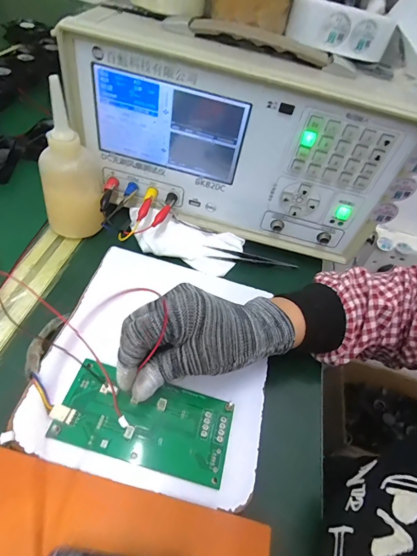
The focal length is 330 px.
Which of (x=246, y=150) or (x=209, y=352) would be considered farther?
(x=246, y=150)

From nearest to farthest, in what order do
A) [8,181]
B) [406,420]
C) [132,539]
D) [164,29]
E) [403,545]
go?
[403,545] → [132,539] → [164,29] → [8,181] → [406,420]

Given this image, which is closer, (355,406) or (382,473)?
(382,473)

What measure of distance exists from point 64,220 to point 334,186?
30.1cm

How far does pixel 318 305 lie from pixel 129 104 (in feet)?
0.92

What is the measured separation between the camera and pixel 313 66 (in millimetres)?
320

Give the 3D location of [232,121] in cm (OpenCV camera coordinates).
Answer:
(2.4, -15.6, 32.7)

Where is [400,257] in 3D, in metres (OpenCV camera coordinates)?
(0.332, -0.035, 0.567)

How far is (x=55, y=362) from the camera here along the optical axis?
28.0 centimetres

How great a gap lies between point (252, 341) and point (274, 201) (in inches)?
7.52

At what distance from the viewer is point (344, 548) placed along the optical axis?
8.07 inches

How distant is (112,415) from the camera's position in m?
0.26

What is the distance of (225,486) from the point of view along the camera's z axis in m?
0.25

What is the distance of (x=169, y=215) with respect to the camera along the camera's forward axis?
393 millimetres

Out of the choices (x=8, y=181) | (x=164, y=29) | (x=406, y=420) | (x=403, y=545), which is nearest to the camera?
(x=403, y=545)

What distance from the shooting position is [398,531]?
0.613ft

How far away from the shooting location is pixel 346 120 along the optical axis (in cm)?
30.5

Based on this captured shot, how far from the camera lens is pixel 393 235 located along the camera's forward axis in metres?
0.58

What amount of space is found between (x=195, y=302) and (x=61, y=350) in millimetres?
136

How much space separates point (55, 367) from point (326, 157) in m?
0.32

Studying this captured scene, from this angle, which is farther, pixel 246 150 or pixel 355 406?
pixel 355 406

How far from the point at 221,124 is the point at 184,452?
0.30 meters

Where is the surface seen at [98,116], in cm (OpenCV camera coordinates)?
(-11.8, -17.3, 35.0)
